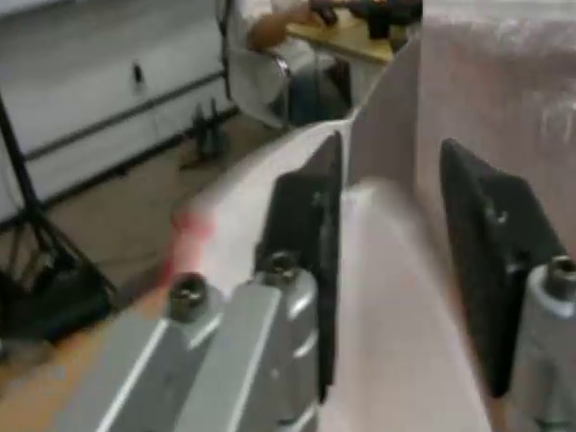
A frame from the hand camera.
Input: What's the camera's distance to pixel (197,163)? I need it in m. Answer in JSON.
Output: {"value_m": 2.97}
Input: Report the depth value at pixel (49,140). I need it in m. Answer in JSON.
Output: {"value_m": 2.71}
Input: pixel (9,303) or pixel (11,258) nearer to camera
Answer in JSON.
Output: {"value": "pixel (9,303)"}
Input: If I'm looking through this camera, how far away is pixel (425,49)? I need it in m. Answer in JSON.
Output: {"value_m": 0.28}
Input: Pixel (379,8) — depth? I need it in m. Answer in JSON.
Output: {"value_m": 1.16}
Input: What's the depth to pixel (58,264)? I need it in m. Answer in JSON.
Output: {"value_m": 2.18}
